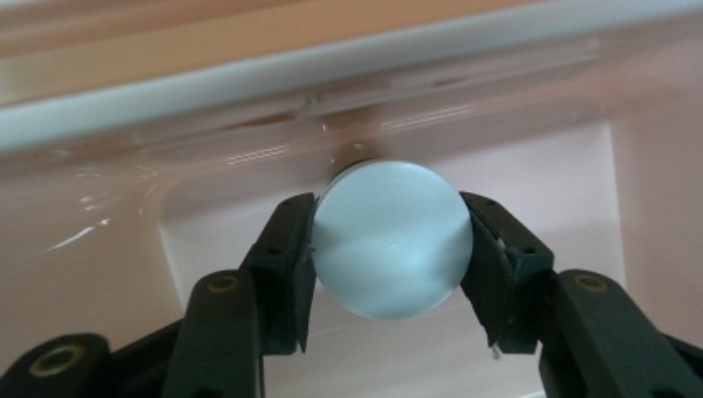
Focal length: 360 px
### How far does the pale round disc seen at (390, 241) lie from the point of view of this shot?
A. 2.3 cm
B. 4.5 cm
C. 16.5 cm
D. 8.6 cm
D. 8.6 cm

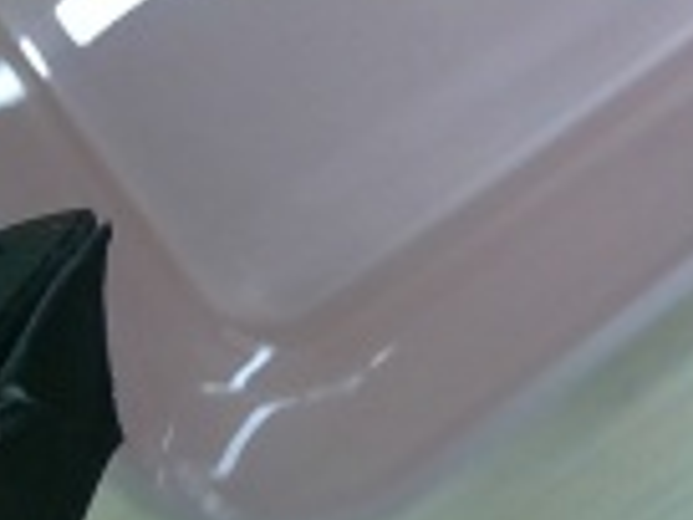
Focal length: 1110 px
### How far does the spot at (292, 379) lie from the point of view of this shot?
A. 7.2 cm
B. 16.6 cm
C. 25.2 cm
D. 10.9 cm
C. 25.2 cm

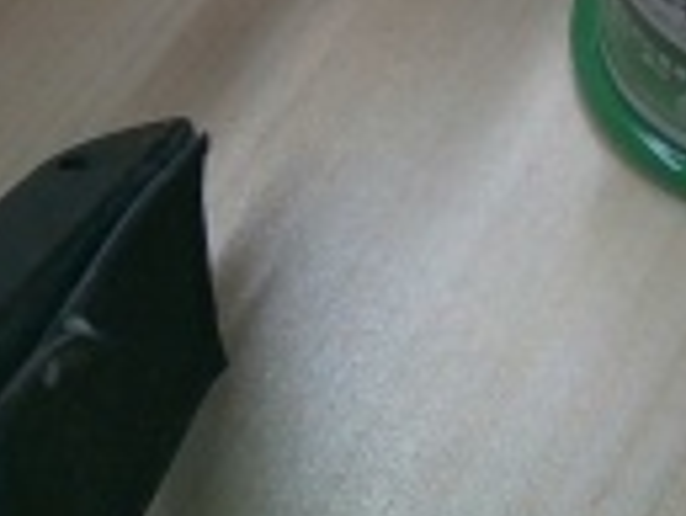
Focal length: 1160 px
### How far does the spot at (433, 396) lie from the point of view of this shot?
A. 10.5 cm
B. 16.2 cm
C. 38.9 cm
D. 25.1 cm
A. 10.5 cm

